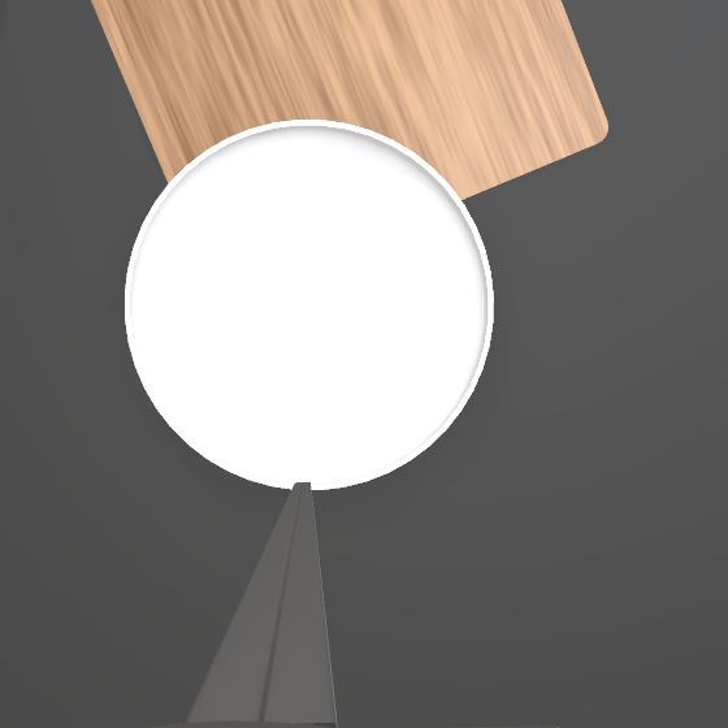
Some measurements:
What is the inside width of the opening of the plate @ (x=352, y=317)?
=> 18.4 cm
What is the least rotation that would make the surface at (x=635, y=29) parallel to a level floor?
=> 0 deg
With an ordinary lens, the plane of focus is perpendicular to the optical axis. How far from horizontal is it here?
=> 2 deg
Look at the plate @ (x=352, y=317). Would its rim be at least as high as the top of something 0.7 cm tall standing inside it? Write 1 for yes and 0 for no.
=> 1
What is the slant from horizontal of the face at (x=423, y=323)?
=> 0 deg
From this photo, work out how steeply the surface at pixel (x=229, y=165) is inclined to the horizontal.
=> 26 deg
